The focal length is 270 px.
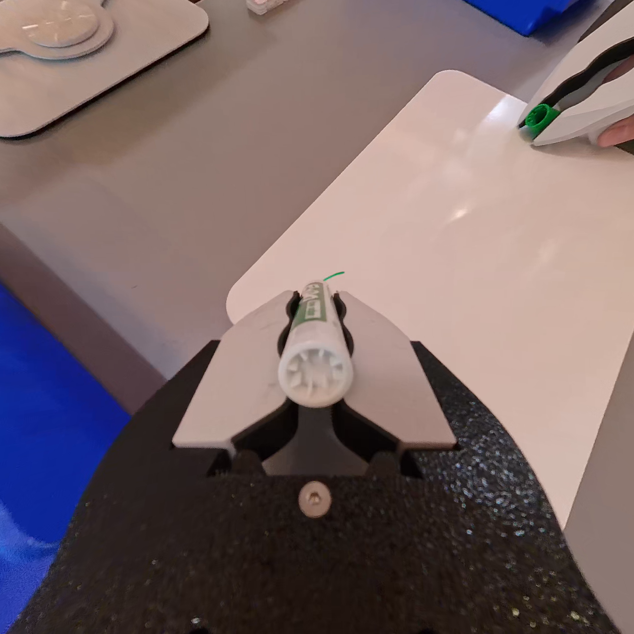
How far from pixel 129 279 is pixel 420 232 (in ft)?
0.677

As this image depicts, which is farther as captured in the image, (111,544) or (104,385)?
(104,385)

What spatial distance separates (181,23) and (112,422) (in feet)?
1.194

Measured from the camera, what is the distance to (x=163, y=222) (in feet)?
0.633

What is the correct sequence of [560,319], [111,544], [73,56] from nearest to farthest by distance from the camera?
1. [111,544]
2. [560,319]
3. [73,56]

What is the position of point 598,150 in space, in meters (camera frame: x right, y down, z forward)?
(0.245, -0.145, 0.232)

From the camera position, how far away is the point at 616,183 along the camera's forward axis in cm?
22.0

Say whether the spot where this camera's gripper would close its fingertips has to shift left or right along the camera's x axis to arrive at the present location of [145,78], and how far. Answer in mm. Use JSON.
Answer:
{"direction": "left", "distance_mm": 154}

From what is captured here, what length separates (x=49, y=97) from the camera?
221 millimetres

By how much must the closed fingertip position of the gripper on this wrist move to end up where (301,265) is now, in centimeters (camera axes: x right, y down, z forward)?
(-1.0, -2.5, 4.2)

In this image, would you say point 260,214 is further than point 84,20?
No

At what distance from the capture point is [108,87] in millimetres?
228

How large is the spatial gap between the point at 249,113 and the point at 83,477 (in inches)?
10.71

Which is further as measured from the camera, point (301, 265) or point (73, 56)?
point (73, 56)

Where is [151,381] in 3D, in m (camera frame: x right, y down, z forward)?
(-0.098, 0.038, 0.158)

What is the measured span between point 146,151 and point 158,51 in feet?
0.385

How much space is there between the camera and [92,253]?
18.3 centimetres

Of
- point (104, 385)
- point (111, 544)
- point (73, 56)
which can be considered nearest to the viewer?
point (111, 544)

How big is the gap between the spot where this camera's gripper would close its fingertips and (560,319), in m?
0.169

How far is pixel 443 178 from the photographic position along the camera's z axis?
0.215m

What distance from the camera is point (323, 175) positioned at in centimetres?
21.2

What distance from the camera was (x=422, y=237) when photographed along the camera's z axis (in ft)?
0.645

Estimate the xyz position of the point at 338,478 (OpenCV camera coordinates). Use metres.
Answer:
(0.004, 0.032, 0.052)

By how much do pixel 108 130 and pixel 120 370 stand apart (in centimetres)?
20.1

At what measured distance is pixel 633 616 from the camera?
0.131 meters

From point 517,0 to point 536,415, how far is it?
1.312 ft

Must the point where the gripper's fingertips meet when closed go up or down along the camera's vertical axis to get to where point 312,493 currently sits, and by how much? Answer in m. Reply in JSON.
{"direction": "down", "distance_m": 0.045}
